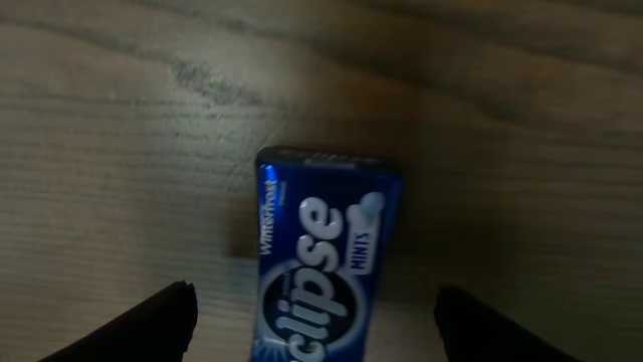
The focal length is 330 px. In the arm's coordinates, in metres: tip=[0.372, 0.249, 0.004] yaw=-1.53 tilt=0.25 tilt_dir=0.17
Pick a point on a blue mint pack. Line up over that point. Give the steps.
Blue mint pack: at (327, 250)
Where the gripper would land: (320, 285)
Gap right in the image ≈ 0.002 m
Gap up in the image ≈ 0.017 m
Image right, in the arm's axes = (cos(yaw), sin(yaw)) = (cos(-1.53), sin(-1.53)) = (0.041, -0.999)
Image up, in the arm's axes = (-sin(yaw), cos(yaw)) = (0.999, 0.041)
Move = gap right × image right + gap up × image up = 0.002 × (0.041, -0.999) + 0.017 × (0.999, 0.041) = (0.017, -0.001) m
New position = tip + move = (0.372, 0.249) + (0.017, -0.001) = (0.389, 0.248) m
Distance to move = √(0.017² + (-0.001)²) = 0.017 m
Lined up to begin with (within 0.02 m)? 0.017 < 0.02, so yes
